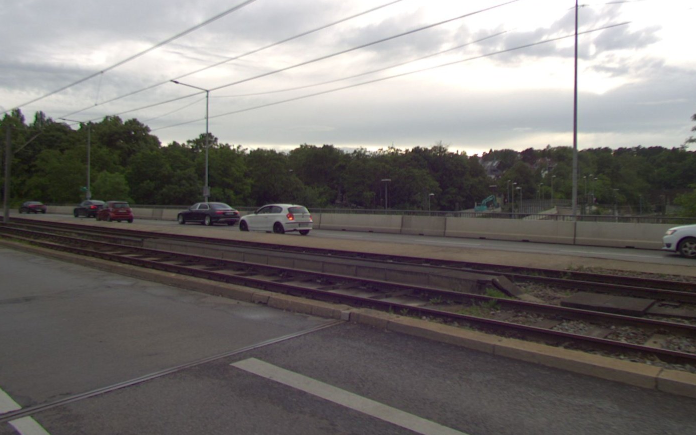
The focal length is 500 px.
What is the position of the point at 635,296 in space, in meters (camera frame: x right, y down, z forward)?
(4.90, 1.31, 8.42)

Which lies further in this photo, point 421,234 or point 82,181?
point 82,181

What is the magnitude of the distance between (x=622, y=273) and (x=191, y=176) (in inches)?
2769

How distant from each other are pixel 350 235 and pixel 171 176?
54359 mm

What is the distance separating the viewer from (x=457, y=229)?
23174 millimetres

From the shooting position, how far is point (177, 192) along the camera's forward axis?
2925 inches

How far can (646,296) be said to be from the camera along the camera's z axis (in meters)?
8.29

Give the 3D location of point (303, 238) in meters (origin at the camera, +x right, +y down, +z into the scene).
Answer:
(-1.87, 0.85, 21.55)

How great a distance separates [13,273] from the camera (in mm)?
11781

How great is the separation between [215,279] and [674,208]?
18.1m

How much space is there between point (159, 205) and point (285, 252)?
61.7 meters

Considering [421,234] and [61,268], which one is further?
[421,234]

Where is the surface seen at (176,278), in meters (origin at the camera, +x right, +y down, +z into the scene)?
(-3.69, 1.26, 10.96)

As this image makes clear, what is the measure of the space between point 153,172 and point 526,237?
214 feet

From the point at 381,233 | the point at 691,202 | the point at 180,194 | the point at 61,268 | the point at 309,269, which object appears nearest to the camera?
the point at 309,269

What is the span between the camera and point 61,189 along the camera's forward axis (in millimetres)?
71233

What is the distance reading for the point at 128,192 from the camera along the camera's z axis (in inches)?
3051

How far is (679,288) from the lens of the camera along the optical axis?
364 inches

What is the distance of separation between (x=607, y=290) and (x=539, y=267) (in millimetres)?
3844

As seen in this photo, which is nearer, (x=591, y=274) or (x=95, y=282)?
(x=95, y=282)

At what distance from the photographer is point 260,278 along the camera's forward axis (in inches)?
448

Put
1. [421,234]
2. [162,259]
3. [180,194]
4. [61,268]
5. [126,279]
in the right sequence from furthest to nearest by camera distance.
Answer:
1. [180,194]
2. [421,234]
3. [162,259]
4. [61,268]
5. [126,279]

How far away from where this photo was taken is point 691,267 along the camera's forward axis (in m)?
13.2
